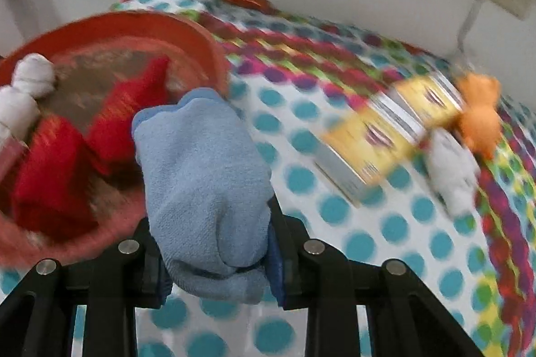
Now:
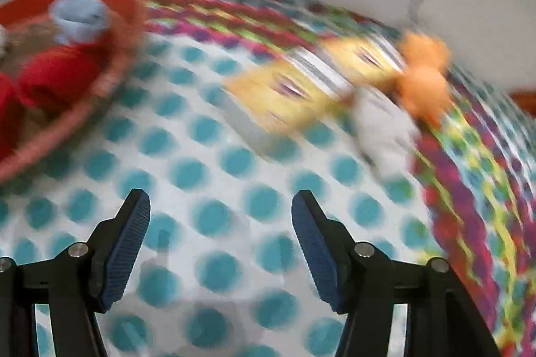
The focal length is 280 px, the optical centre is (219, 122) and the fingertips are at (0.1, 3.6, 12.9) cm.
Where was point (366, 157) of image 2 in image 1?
[438, 196]
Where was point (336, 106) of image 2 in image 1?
[414, 150]
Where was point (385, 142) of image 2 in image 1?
[456, 182]
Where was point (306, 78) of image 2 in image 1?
[390, 126]
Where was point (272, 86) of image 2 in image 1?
[364, 137]
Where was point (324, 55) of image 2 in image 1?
[399, 98]
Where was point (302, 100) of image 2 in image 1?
[389, 148]
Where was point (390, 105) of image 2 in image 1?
[457, 145]
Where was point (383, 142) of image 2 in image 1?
[455, 183]
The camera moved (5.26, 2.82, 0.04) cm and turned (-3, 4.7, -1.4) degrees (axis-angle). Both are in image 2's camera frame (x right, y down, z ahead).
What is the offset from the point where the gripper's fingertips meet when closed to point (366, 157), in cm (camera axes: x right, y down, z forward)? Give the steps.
In image 1: (438, 196)
Lens distortion: too large to triangulate
Estimated depth ≈ 19.1 cm
Right of the camera ≈ 11.1 cm
Down from the camera ≈ 2.6 cm
From the fingertips = (right, down, depth) − fingertips = (11.1, 2.6, 19.1) − (0.1, 3.6, 12.9) = (11.0, -1.0, 6.2) cm
Would closing now pinch that exact spot? no
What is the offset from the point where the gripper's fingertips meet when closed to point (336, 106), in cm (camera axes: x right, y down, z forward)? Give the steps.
In image 1: (414, 150)
Lens distortion: too large to triangulate
Estimated depth ≈ 20.6 cm
Right of the camera ≈ 9.2 cm
Down from the camera ≈ -1.3 cm
From the fingertips = (right, down, depth) − fingertips = (9.2, -1.3, 20.6) − (0.1, 3.6, 12.9) = (9.1, -4.9, 7.7) cm
Would closing now pinch that exact spot? no
